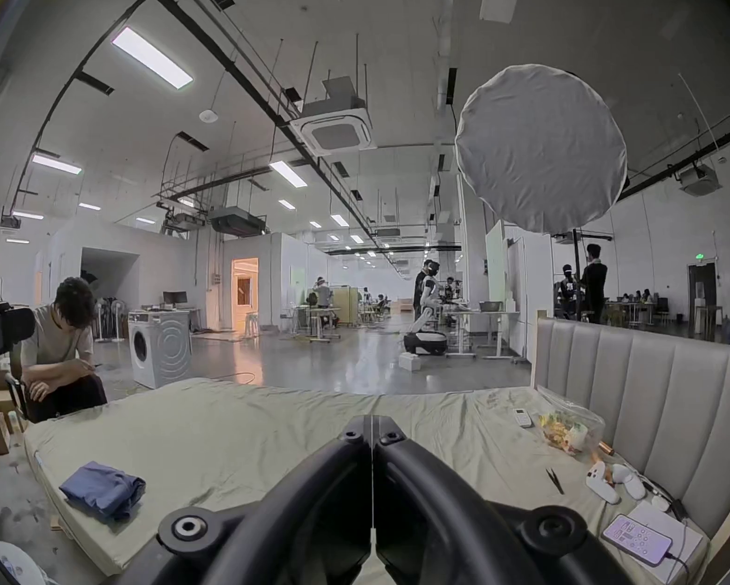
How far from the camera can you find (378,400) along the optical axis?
112.9cm

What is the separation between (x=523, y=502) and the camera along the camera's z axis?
38.8cm

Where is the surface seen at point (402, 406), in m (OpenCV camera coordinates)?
(0.158, 0.480, 1.040)

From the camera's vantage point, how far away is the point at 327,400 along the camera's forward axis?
1.132 meters

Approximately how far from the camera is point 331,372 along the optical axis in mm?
3416

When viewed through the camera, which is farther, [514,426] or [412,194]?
[412,194]

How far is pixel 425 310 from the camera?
4265 mm

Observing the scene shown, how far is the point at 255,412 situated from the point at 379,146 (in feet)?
23.745

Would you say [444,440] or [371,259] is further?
[371,259]

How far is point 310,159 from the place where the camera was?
4.624 meters

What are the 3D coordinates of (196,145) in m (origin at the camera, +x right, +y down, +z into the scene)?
(-4.510, -3.972, 5.494)

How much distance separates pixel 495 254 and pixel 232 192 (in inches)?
296.84

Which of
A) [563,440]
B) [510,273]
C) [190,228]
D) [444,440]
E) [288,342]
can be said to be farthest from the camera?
[190,228]

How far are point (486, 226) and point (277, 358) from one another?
5.407 meters

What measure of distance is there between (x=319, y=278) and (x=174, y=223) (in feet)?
15.871

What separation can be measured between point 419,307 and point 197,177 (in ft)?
24.789

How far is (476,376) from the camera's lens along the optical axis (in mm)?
2882

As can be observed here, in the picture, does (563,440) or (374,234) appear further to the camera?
(374,234)

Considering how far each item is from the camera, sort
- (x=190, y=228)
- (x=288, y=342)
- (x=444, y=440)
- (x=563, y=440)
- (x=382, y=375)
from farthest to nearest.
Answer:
(x=190, y=228) > (x=288, y=342) > (x=382, y=375) > (x=444, y=440) > (x=563, y=440)

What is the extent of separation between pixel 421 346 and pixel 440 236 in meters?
4.590

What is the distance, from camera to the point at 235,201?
7.252 metres

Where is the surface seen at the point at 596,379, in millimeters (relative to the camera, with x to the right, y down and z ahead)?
(734, 266, 590)

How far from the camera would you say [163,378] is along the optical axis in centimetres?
223.3
